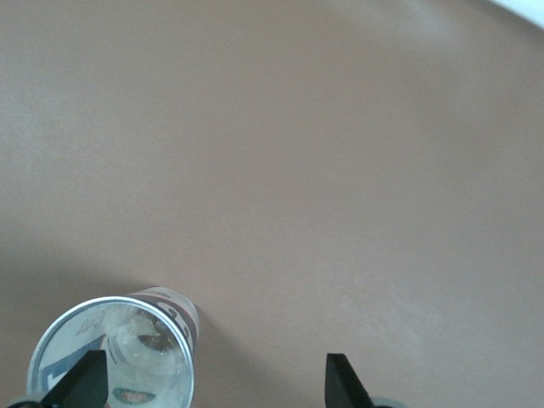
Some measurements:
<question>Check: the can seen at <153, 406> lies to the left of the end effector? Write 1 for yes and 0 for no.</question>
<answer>1</answer>
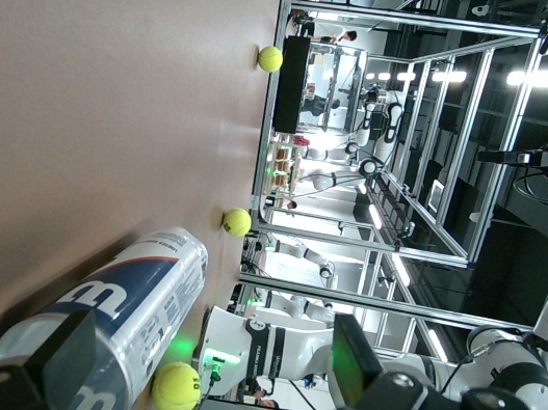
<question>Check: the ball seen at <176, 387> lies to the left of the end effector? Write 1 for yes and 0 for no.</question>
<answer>1</answer>
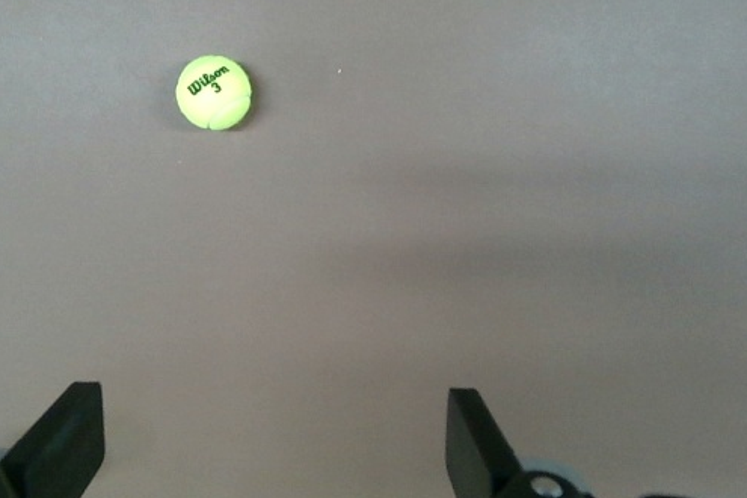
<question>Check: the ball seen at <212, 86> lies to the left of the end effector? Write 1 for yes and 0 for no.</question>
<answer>1</answer>
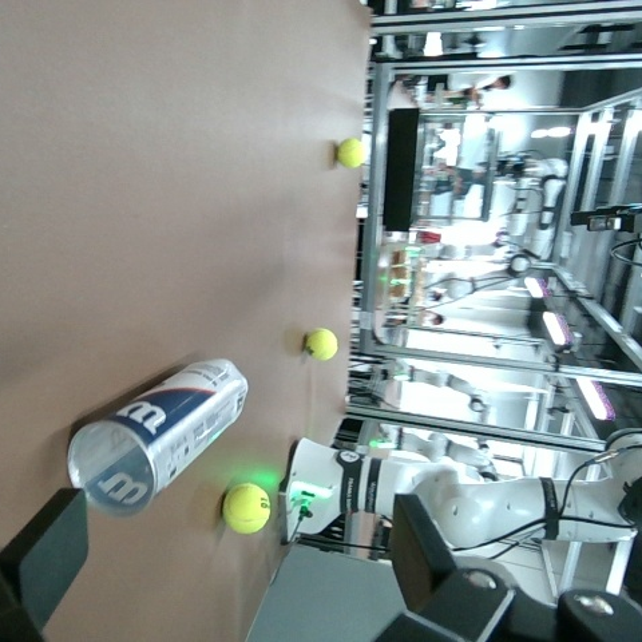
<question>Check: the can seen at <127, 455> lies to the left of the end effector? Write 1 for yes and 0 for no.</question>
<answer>1</answer>
